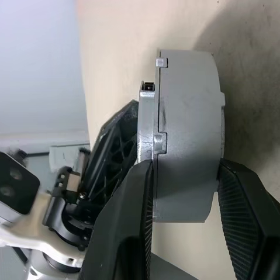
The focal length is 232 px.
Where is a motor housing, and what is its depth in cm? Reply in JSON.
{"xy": [185, 134], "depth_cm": 8.7}
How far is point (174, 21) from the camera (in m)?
0.173
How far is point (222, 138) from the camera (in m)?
0.087
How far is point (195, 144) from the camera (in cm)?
8.7
